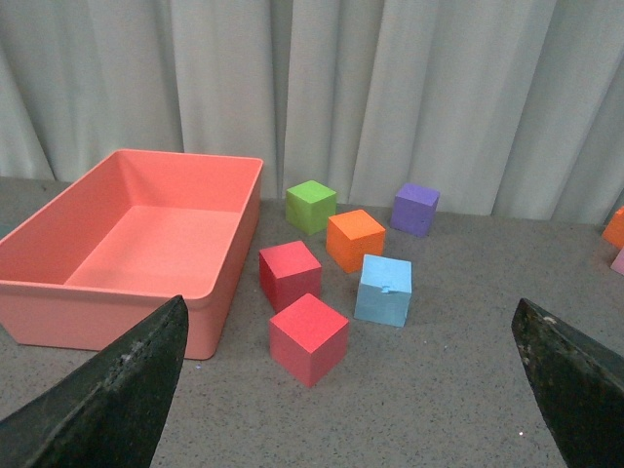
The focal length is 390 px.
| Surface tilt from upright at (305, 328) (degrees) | 89 |
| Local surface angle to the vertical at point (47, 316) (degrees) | 6 |
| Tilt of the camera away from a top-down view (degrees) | 57 |
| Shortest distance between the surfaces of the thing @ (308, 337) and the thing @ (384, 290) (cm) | 5.8 |
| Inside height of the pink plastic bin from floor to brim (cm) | 9.8 |
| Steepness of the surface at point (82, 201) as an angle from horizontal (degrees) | 87 |
